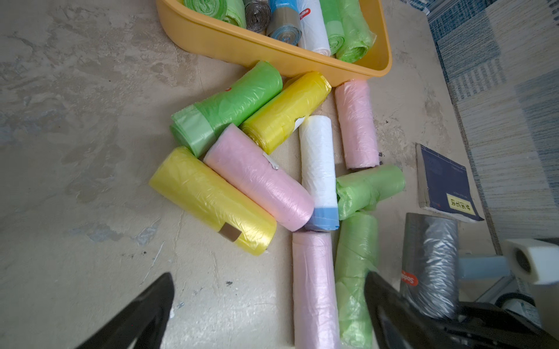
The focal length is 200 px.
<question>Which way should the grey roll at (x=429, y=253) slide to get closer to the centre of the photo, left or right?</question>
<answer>left</answer>
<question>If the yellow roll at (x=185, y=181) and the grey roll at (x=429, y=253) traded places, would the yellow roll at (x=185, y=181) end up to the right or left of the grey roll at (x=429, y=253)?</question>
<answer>right</answer>
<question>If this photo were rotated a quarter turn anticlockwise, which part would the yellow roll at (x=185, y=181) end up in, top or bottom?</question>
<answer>bottom</answer>
